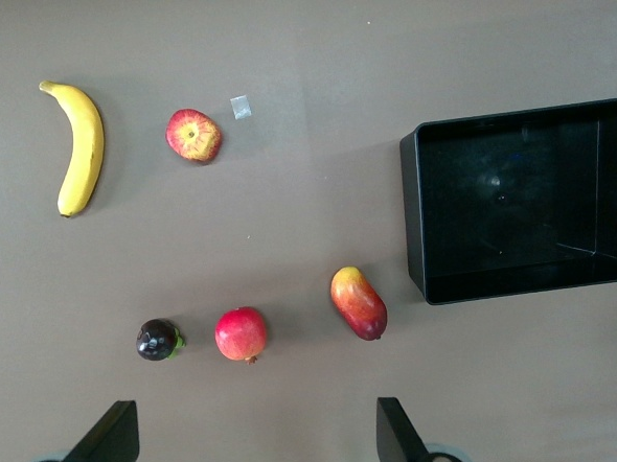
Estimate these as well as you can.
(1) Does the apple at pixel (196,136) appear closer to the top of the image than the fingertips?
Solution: yes
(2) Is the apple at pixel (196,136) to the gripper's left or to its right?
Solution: left
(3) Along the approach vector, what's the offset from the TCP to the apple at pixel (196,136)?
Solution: 39.3 centimeters
